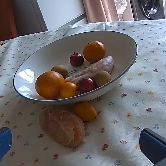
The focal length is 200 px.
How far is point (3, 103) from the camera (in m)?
0.344
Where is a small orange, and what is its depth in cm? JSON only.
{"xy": [85, 111], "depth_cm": 24.1}
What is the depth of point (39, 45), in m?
0.534
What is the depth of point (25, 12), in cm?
113.4
